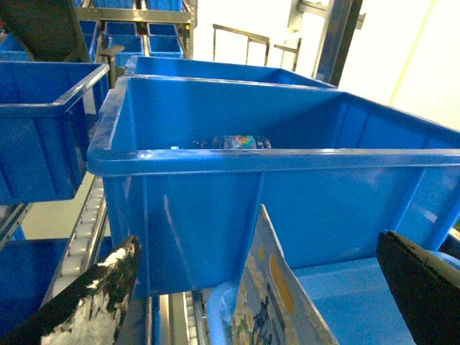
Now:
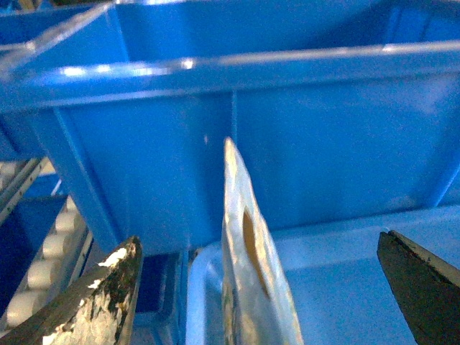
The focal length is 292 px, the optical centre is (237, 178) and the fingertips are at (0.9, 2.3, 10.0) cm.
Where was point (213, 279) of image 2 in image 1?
[225, 312]
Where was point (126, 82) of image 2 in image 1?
[196, 162]
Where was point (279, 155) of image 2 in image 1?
[287, 217]
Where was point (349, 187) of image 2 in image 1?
[328, 240]
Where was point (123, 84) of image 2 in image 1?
[193, 163]
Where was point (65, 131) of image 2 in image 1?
[144, 193]
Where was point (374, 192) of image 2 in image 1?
[343, 244]
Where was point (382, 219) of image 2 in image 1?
[346, 265]
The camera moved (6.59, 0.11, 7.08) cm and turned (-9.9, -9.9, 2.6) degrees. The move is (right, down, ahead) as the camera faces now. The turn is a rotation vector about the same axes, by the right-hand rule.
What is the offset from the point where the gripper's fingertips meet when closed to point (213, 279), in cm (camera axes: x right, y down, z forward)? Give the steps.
Match in image 1: (225, 312)
Lens distortion: small
With the camera's turn undone = (225, 312) rotated by (9.9, 9.9, -2.6) degrees = (280, 255)
Disparity in x = 280 − 213 = 67 px
Pixels from centre = 280 − 237 = 43 px
Depth = (focal length × move right − pixels from centre × move ahead) / disparity = (292 × 6.59 − 43 × 7.08) / 67 = (1924.28 − 304.44) / 67 = 1619.84 / 67 = 24.2 cm
Right of the camera ≈ -2.1 cm
Down from the camera ≈ 8.5 cm
Offset = (right, down, depth) − fingertips = (-2.1, 8.5, 24.2) − (0.9, 2.3, 10.0) = (-3.0, 6.2, 14.2) cm
Would closing now pinch that exact spot? no
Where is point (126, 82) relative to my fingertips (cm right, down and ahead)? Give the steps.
Match in image 1: (196, 162)
Lens distortion: small
With the camera's turn undone = (196, 162) rotated by (9.9, 9.9, -2.6) degrees = (245, 111)
Disparity in x = 245 − 126 = 119 px
Pixels from centre = 245 − 237 = 8 px
Depth = (focal length × move right − pixels from centre × move ahead) / disparity = (292 × 6.59 − 8 × 7.08) / 119 = (1924.28 − 56.64) / 119 = 1867.64 / 119 = 15.7 cm
Right of the camera = (x − centre x) × depth / focal length = (126 − 237) × 15.7 / 292 = -6.0 cm
Down from the camera = (y − centre y) × depth / focal length = (82 − 178) × 15.7 / 292 = -5.2 cm
Offset = (right, down, depth) − fingertips = (-6.0, -5.2, 15.7) − (0.9, 2.3, 10.0) = (-6.9, -7.5, 5.7) cm
Would closing now pinch that exact spot? no
